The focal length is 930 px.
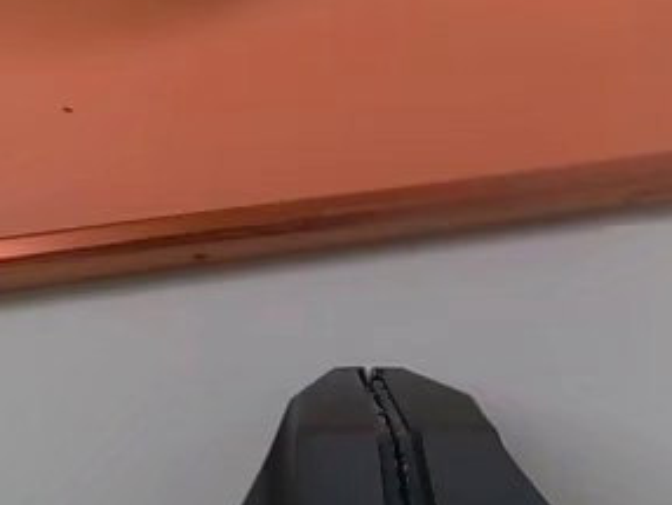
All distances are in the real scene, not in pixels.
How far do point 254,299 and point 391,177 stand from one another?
0.070 ft

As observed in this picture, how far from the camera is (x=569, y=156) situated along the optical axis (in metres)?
0.115

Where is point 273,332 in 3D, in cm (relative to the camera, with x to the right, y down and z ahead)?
(-0.7, 0.9, 10.8)

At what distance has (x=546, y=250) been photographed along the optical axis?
0.117 meters

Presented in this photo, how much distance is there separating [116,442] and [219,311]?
1.9 centimetres

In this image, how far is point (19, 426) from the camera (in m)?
0.101

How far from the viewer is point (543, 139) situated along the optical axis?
115 mm

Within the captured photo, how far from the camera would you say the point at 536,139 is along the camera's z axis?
4.53 inches

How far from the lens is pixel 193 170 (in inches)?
4.17

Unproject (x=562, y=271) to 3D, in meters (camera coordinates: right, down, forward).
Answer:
(0.028, 0.002, 0.116)

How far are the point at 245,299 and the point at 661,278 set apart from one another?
0.171ft

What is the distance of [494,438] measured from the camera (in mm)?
73

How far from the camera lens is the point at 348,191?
108 millimetres

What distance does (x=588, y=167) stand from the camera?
4.52 inches

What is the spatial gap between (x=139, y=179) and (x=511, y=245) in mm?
46

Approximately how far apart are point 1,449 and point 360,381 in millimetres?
43

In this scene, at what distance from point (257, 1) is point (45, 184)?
3.4 centimetres

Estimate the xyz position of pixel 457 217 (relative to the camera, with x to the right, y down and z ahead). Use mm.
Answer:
(14, -4, 112)
